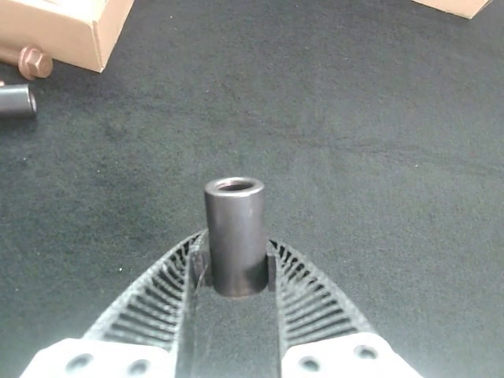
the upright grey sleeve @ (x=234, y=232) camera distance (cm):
11.0
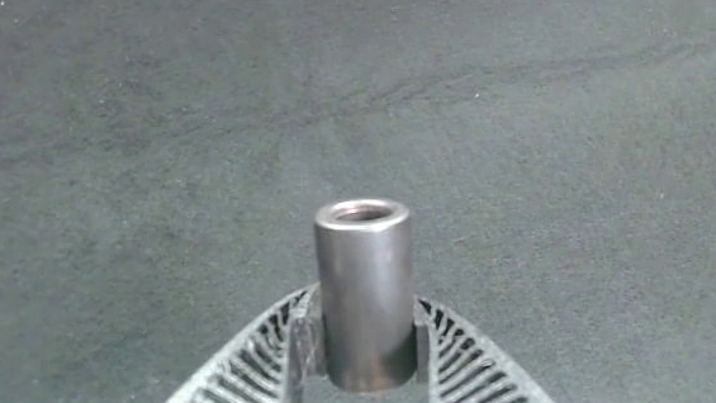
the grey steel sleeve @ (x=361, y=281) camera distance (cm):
11.0
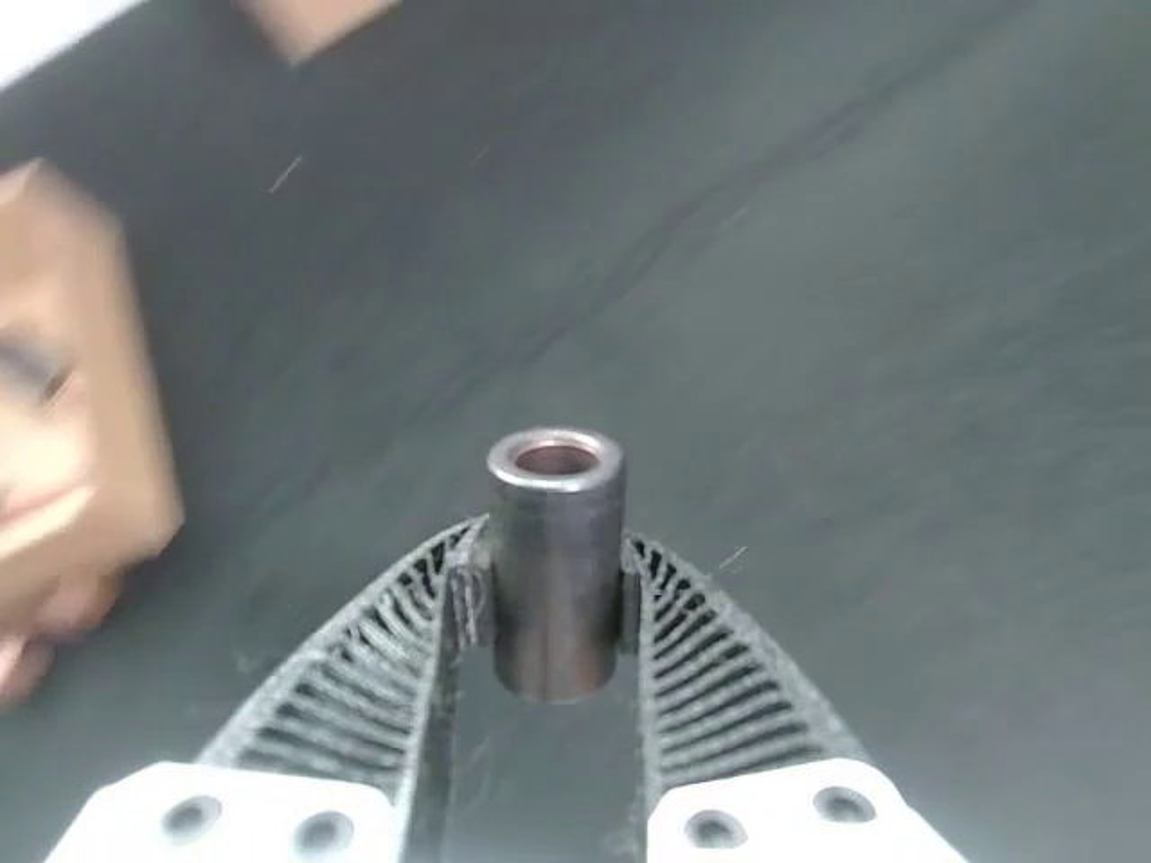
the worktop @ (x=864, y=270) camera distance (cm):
28.8
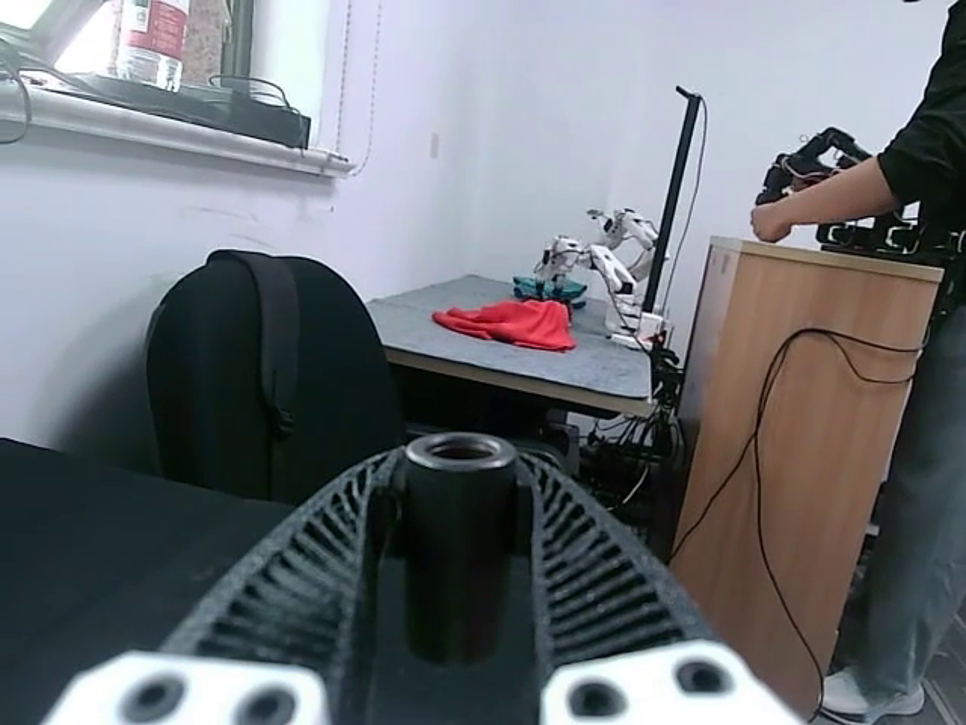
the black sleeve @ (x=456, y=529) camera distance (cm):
12.1
